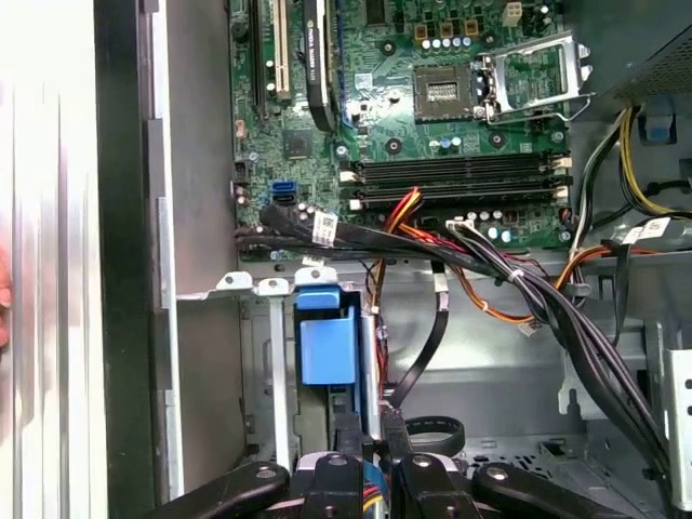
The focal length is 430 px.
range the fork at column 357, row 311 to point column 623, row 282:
Not in the image
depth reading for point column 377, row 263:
26.5 centimeters
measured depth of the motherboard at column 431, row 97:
31.4 centimeters
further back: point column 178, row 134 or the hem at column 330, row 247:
Hem not visible
